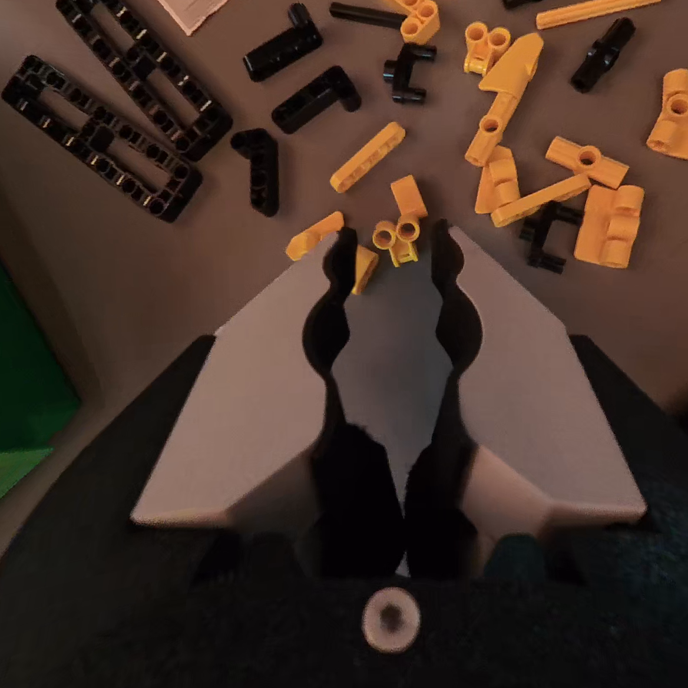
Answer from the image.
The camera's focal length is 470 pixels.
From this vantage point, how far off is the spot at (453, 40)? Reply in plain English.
Its depth is about 0.154 m.
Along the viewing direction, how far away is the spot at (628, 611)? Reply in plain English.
The spot at (628, 611) sits about 0.051 m away.
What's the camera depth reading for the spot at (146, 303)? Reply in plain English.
0.191 m from the camera.
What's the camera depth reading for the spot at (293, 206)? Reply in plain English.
The spot at (293, 206) sits about 0.173 m away.
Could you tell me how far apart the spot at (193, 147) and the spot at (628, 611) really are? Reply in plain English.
Close to 0.186 m.
